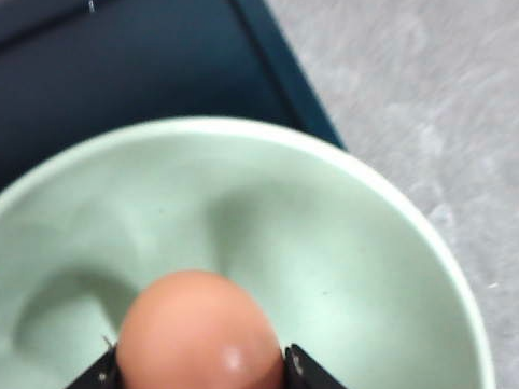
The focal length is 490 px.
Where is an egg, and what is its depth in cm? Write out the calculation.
Location: (201, 369)
Opposite edges: (121, 387), (283, 372)
Apparent size = √((283 - 121)² + (387 - 372)²) = 163 px
Physical size ≈ 3.7 cm
Depth = focal length · physical size / apparent size = 490 · 3.7 / 163 = 11.1 cm
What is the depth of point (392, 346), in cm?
13.8
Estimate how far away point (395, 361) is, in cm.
13.8
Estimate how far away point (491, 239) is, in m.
0.192
